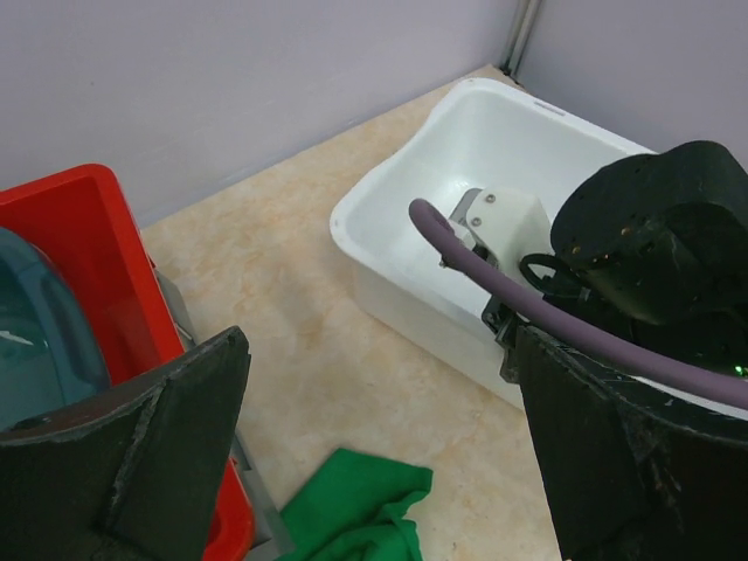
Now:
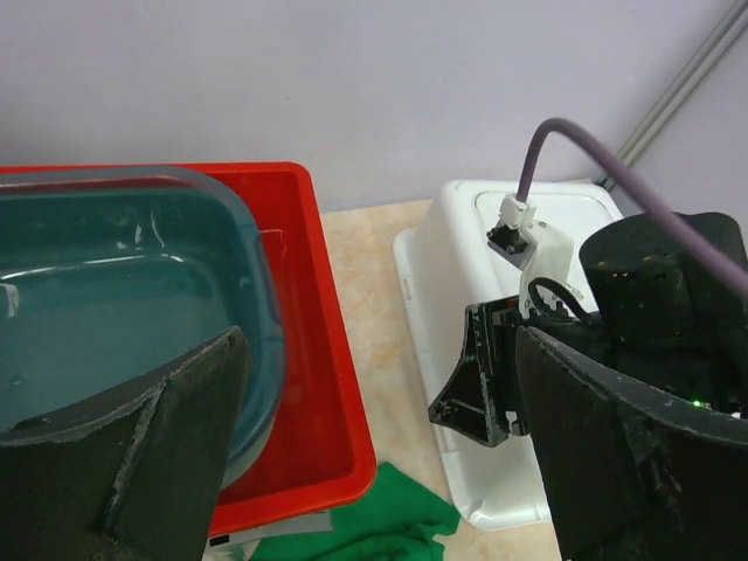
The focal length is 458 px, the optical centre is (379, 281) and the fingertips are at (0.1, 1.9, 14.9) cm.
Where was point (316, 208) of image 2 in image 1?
[127, 212]
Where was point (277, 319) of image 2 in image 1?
[85, 372]
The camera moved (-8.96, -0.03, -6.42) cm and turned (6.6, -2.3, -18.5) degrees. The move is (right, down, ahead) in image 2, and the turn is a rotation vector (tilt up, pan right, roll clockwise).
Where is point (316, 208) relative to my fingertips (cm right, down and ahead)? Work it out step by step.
Match in image 1: (127, 212)
Lens distortion: small
Without the rotation = (127, 212) rotated by (-6.6, 2.3, 18.5) degrees = (180, 195)
Parallax in x = 180 - 316 = -136 px
Pixels from centre = 180 - 379 = -199 px
Depth = (focal length · move right - pixels from centre · move ahead) / parallax = (458 · (-8.96) - (-199) · (-6.42)) / (-136) = (-4103.68 - 1277.58) / (-136) = -5381.26 / (-136) = 39.6 cm
Right of the camera = (x - centre x) · depth / focal length = (316 - 379) · 39.6 / 458 = -5.4 cm
Down from the camera = (y - centre y) · depth / focal length = (208 - 281) · 39.6 / 458 = -6.3 cm
From the fingertips = (right, down, depth) - fingertips = (-5.4, -6.3, 39.6) - (0.1, 1.9, 14.9) = (-5.5, -8.2, 24.7) cm
Would the fingertips close on that exact spot? no
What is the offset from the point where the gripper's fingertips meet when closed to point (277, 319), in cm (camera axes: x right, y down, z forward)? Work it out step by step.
Match in image 1: (85, 372)
Lens distortion: small
Without the rotation = (85, 372) rotated by (-6.6, 2.3, 18.5) degrees = (84, 329)
Parallax in x = 84 - 277 = -193 px
Pixels from centre = 84 - 379 = -295 px
Depth = (focal length · move right - pixels from centre · move ahead) / parallax = (458 · (-8.96) - (-295) · (-6.42)) / (-193) = (-4103.68 - 1893.9) / (-193) = -5997.58 / (-193) = 31.1 cm
Right of the camera = (x - centre x) · depth / focal length = (277 - 379) · 31.1 / 458 = -6.9 cm
Down from the camera = (y - centre y) · depth / focal length = (319 - 281) · 31.1 / 458 = 2.6 cm
From the fingertips = (right, down, depth) - fingertips = (-6.9, 2.6, 31.1) - (0.1, 1.9, 14.9) = (-7.0, 0.7, 16.2) cm
Would the fingertips close on that exact spot? no
